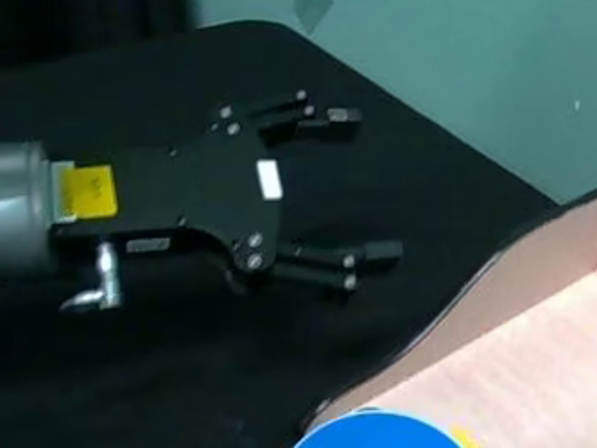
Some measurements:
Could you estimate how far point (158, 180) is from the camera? 30.9 centimeters
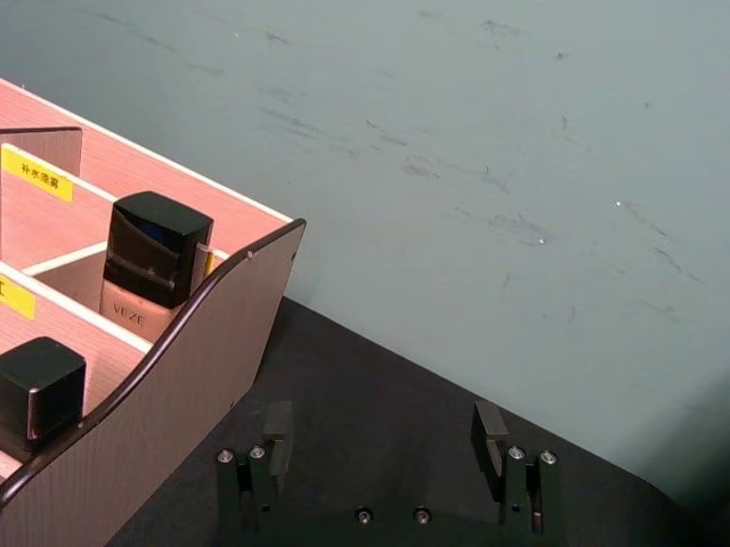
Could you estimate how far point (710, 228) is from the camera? 33.4 centimeters
